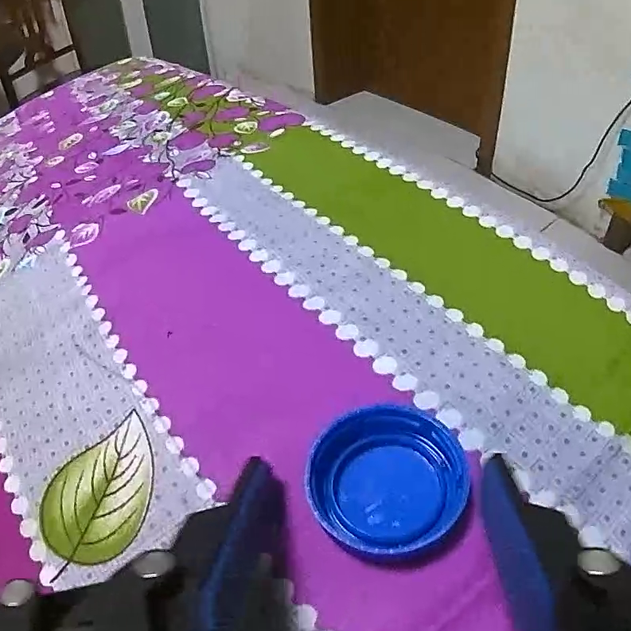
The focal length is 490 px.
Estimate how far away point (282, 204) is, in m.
0.189
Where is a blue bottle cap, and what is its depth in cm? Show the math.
Location: (387, 481)
Opposite edges: (310, 503), (466, 462)
Span in the image = √((466 − 310)² + (503 − 462)²) = 161 px
True span ≈ 3.9 cm
Distance = focal length × true span ÷ span in the image = 490 × 3.9 ÷ 161 = 11.9 cm
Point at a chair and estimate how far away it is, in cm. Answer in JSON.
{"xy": [25, 17], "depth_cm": 111.0}
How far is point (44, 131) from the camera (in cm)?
27.2
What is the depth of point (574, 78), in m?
1.065
